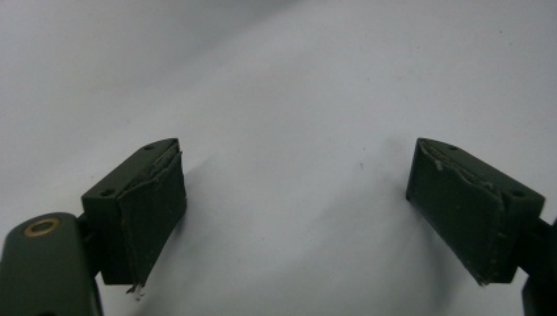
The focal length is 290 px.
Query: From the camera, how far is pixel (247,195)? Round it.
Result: Pixel (247,195) sits about 10 centimeters away.
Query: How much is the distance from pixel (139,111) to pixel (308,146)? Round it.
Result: Roughly 7 centimeters.
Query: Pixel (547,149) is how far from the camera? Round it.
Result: 11 centimeters from the camera.
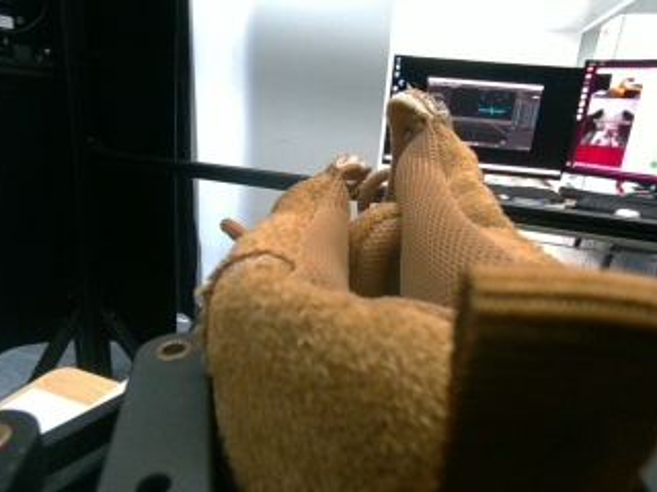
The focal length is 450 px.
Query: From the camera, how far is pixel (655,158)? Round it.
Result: Pixel (655,158) sits about 135 centimeters away.
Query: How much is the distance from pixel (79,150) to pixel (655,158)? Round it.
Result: Roughly 170 centimeters.
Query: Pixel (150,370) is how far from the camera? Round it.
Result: 8 centimeters from the camera.
